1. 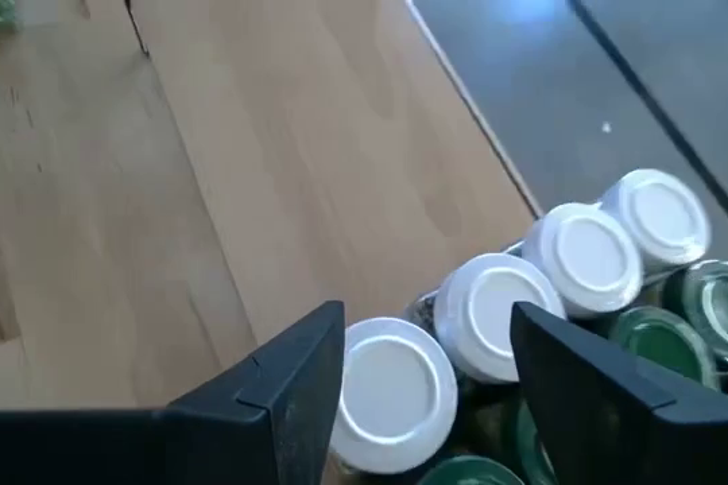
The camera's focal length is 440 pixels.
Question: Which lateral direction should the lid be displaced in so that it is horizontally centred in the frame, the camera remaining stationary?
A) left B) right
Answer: A

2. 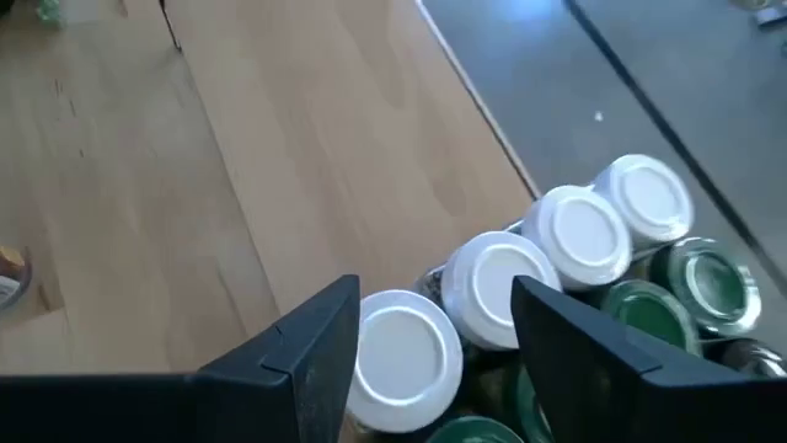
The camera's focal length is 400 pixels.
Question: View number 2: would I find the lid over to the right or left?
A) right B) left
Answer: A

